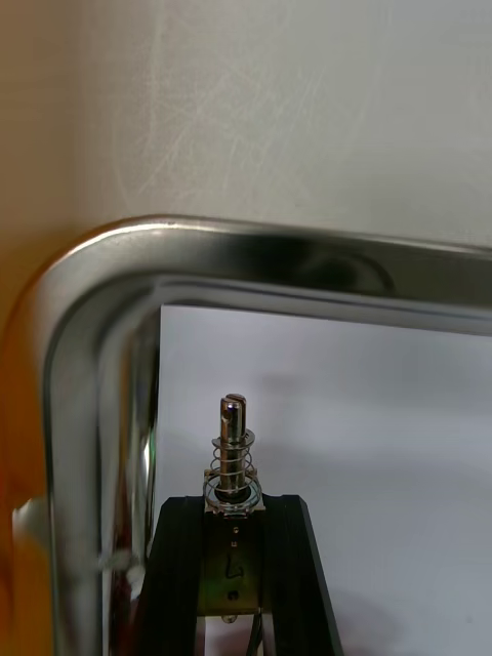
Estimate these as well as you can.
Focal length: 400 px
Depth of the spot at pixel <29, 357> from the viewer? Roughly 8.8 centimeters.
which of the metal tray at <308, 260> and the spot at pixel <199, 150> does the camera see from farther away the spot at pixel <199, 150>
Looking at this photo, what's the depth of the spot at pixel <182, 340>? The depth is 11.5 centimeters.
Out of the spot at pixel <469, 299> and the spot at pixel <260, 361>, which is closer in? The spot at pixel <469, 299> sits closer.
